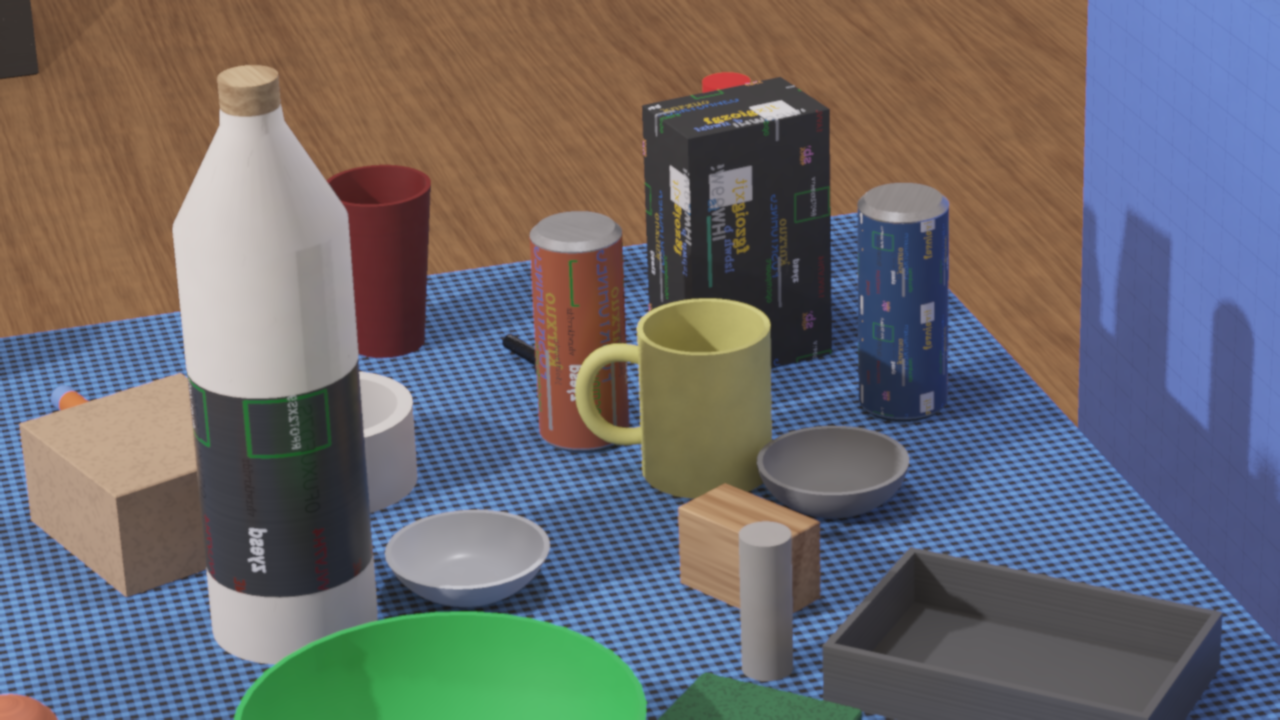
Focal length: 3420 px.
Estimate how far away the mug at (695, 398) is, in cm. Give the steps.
Physical span ≈ 11.2 cm
Endpoints: (576, 401), (770, 397)
Span in the image = √((770 - 576)² + (401 - 397)²) = 194 px
Depth = focal length × physical span / span in the image = 3420 × 11.2 / 194 = 197.4 cm
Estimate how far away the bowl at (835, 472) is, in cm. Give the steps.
Physical span ≈ 8.3 cm
Endpoints: (759, 472), (906, 472)
Span in the image = 906 - 759 = 147 px
Depth = focal length × physical span / span in the image = 3420 × 8.3 / 147 = 193.1 cm
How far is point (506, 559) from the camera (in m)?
1.871
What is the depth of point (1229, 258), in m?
2.143
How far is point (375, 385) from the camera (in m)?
1.983
